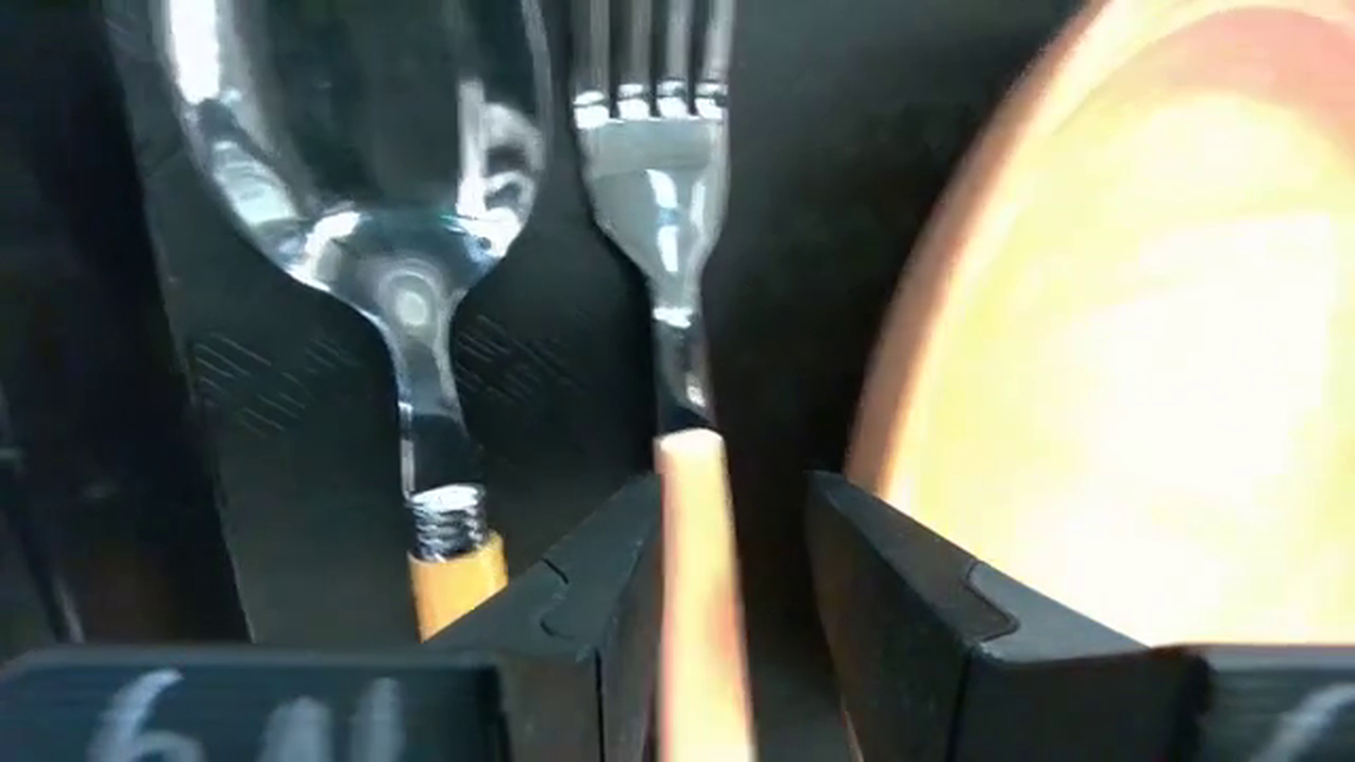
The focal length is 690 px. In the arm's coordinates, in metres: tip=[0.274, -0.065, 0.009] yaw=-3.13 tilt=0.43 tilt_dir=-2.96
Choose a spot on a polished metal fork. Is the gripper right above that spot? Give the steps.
Polished metal fork: pixel (661, 233)
Where the gripper would land: (723, 488)
Gap right in the picture ≈ -0.009 m
Gap up in the picture ≈ 0.042 m
Picture right, in the arm's axes = (cos(yaw), sin(yaw)) = (cos(-3.13), sin(-3.13)) = (-1.000, -0.012)
Picture up, in the arm's axes = (-sin(yaw), cos(yaw)) = (0.012, -1.000)
Move = gap right * picture right + gap up * picture up = -0.009 * (-1.000, -0.012) + 0.042 * (0.012, -1.000) = (0.010, -0.042) m
Target = tip + move = (0.274, -0.065) + (0.010, -0.042) = (0.284, -0.107) m
Distance to move = sqrt(0.010^2 + (-0.042)^2) = 0.043 m
Lined up (within 0.02 m)? 0.043 >= 0.02, so no
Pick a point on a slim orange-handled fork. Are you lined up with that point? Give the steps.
Slim orange-handled fork: pixel (676, 318)
Where the gripper would land: (723, 488)
Gap right in the picture ≈ -0.007 m
Gap up in the picture ≈ 0.028 m
Picture right, in the arm's axes = (cos(yaw), sin(yaw)) = (cos(-3.13), sin(-3.13)) = (-1.000, -0.012)
Picture up, in the arm's axes = (-sin(yaw), cos(yaw)) = (0.012, -1.000)
Move = gap right * picture right + gap up * picture up = -0.007 * (-1.000, -0.012) + 0.028 * (0.012, -1.000) = (0.007, -0.028) m
Target = tip + move = (0.274, -0.065) + (0.007, -0.028) = (0.281, -0.093) m
Distance to move = sqrt(0.007^2 + (-0.028)^2) = 0.029 m
Lined up (within 0.02 m)? 0.029 >= 0.02, so no
